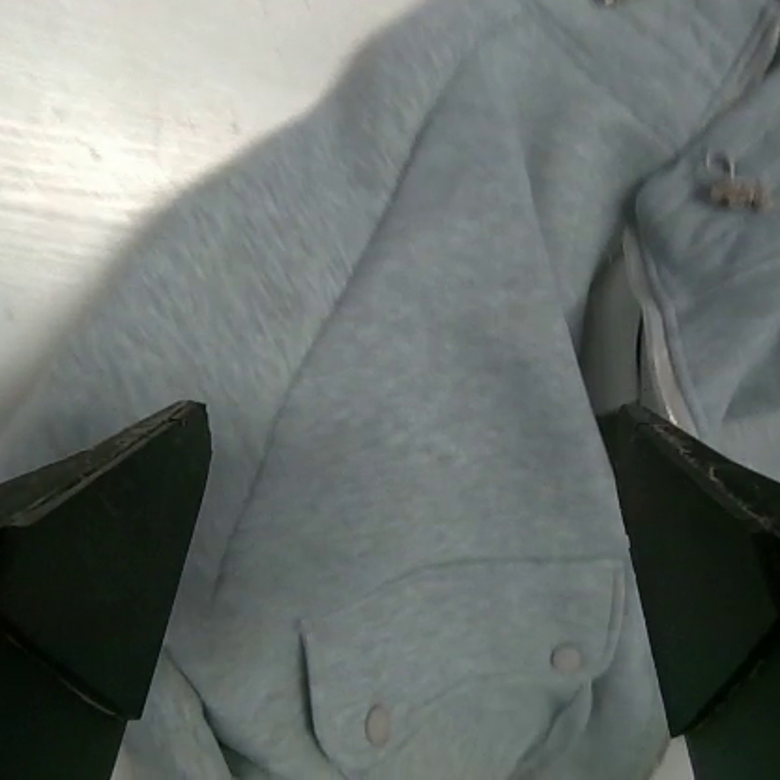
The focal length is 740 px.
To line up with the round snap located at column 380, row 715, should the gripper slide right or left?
left

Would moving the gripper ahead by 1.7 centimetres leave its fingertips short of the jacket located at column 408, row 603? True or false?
true

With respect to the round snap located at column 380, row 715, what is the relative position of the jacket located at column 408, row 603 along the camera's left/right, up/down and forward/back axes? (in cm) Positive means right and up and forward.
1.2, 4.8, 0.7

